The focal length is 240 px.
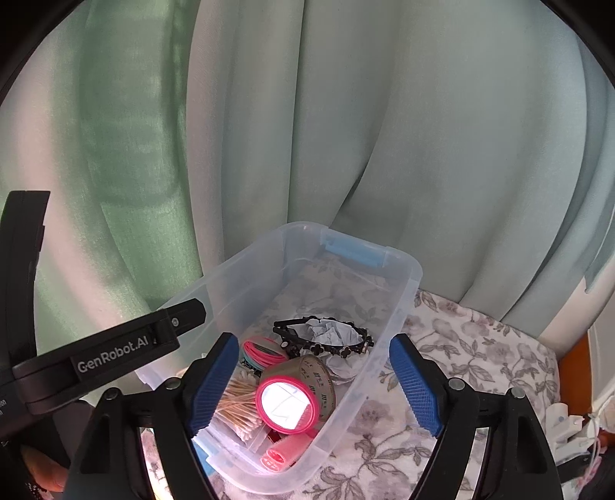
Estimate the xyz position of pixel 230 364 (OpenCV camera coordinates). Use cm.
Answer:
(-3.6, 4.2, 9.5)

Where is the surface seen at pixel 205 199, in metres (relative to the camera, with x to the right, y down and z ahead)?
(-0.139, -0.093, 0.278)

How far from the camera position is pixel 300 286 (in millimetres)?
446

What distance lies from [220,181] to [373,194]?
0.838 feet

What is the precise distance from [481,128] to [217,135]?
35.4 centimetres

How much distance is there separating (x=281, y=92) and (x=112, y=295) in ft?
1.132

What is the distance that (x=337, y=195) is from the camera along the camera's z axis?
41.4 cm

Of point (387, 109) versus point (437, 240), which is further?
point (437, 240)

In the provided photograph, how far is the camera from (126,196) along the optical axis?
0.807 feet

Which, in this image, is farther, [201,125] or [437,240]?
[437,240]

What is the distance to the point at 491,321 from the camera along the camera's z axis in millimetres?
381

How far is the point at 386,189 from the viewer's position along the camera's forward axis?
36.7cm

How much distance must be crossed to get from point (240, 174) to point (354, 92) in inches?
8.71

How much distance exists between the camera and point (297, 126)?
33.2 cm

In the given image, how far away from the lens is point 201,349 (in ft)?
0.881

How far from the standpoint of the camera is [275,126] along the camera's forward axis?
0.301 metres

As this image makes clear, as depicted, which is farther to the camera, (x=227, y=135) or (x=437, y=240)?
(x=437, y=240)

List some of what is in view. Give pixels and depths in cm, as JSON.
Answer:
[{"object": "floral-patterned cloth", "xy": [480, 357], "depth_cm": 33.1}]
